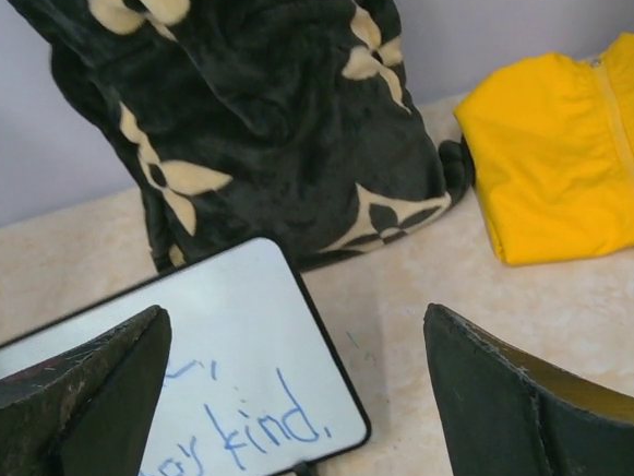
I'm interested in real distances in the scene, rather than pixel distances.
### What's the length of the vector from the point at 507,114 to the point at 194,189?
about 37.3 cm

### Give the depth of the point at 507,114 relative to the camera.
about 56.4 cm

### closer one? the point at 157,147 / the point at 36,334
the point at 36,334

### Of the two, the point at 200,116 and the point at 459,199, which one is farther back?
the point at 459,199

### For the point at 194,189 and the point at 579,7, whose distance to the camera is larger?
the point at 579,7

